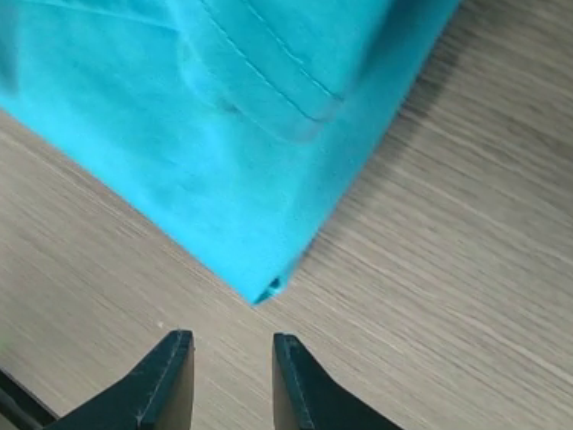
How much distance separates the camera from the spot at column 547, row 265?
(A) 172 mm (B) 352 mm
A
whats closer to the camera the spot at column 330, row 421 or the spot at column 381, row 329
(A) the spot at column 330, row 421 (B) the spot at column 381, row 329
A
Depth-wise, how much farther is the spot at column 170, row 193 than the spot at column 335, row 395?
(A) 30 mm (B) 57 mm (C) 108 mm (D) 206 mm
C
